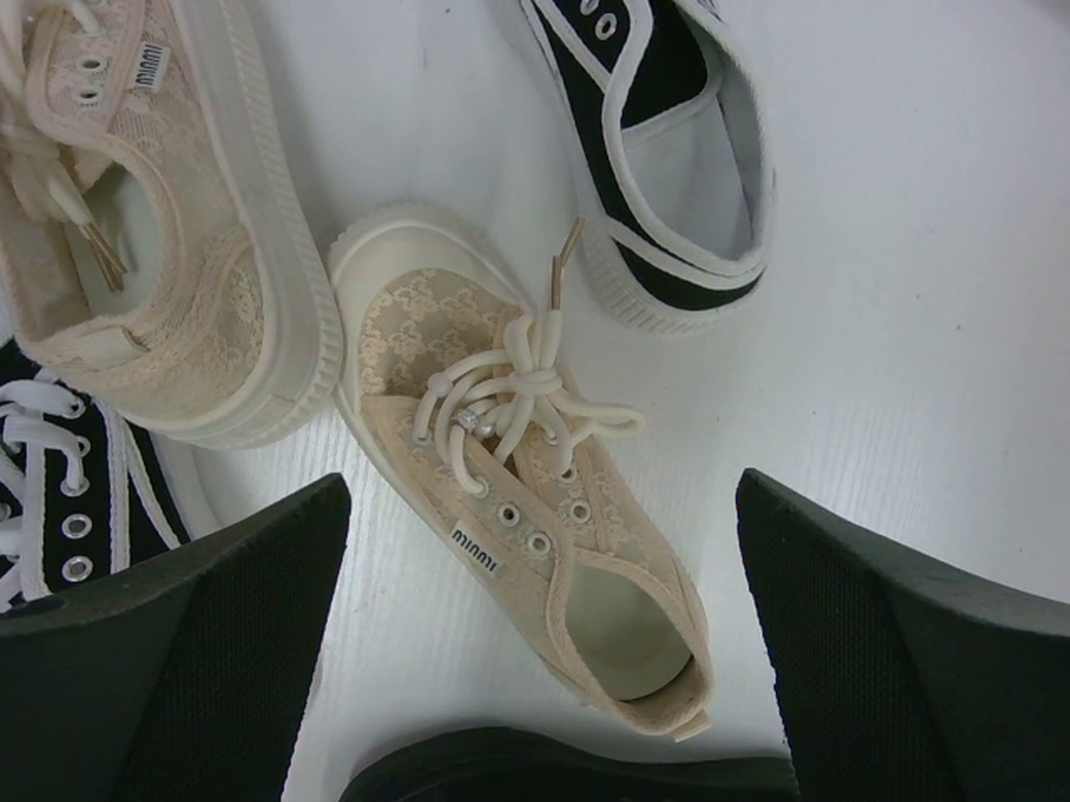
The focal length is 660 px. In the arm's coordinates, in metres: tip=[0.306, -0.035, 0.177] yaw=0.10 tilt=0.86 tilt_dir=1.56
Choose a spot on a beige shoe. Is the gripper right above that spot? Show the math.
Beige shoe: at (458, 405)
Spot straight below the gripper: (504, 445)
Gap right in the image ~ -0.018 m
Gap up in the image ~ 0.015 m
Image right, in the arm's axes = (cos(yaw), sin(yaw)) = (cos(0.10), sin(0.10)) = (0.995, 0.100)
Image up, in the arm's axes = (-sin(yaw), cos(yaw)) = (-0.100, 0.995)
Move = gap right * image right + gap up * image up = -0.018 * (0.995, 0.100) + 0.015 * (-0.100, 0.995) = (-0.019, 0.013) m
New position = tip + move = (0.306, -0.035) + (-0.019, 0.013) = (0.287, -0.022) m
Distance to move = sqrt((-0.019)**2 + 0.013**2) = 0.023 m
Lined up (within 0.02 m)? 0.023 >= 0.02, so no
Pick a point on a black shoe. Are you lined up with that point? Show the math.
Black shoe: at (495, 764)
Spot straight below the gripper: (504, 445)
Gap right in the image ~ -0.001 m
Gap up in the image ~ -0.152 m
Image right, in the arm's axes = (cos(yaw), sin(yaw)) = (cos(0.10), sin(0.10)) = (0.995, 0.100)
Image up, in the arm's axes = (-sin(yaw), cos(yaw)) = (-0.100, 0.995)
Move = gap right * image right + gap up * image up = -0.001 * (0.995, 0.100) + (-0.152) * (-0.100, 0.995) = (0.014, -0.151) m
New position = tip + move = (0.306, -0.035) + (0.014, -0.151) = (0.320, -0.186) m
Distance to move = sqrt(0.014**2 + (-0.151)**2) = 0.152 m
Lined up (within 0.02 m)? 0.152 >= 0.02, so no
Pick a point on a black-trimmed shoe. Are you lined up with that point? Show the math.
Black-trimmed shoe: at (662, 112)
Spot straight below the gripper: (504, 445)
Gap right in the image ~ 0.068 m
Gap up in the image ~ 0.138 m
Image right, in the arm's axes = (cos(yaw), sin(yaw)) = (cos(0.10), sin(0.10)) = (0.995, 0.100)
Image up, in the arm's axes = (-sin(yaw), cos(yaw)) = (-0.100, 0.995)
Move = gap right * image right + gap up * image up = 0.068 * (0.995, 0.100) + 0.138 * (-0.100, 0.995) = (0.054, 0.144) m
New position = tip + move = (0.306, -0.035) + (0.054, 0.144) = (0.360, 0.109) m
Distance to move = sqrt(0.054**2 + 0.144**2) = 0.154 m
Lined up (within 0.02 m)? 0.154 >= 0.02, so no
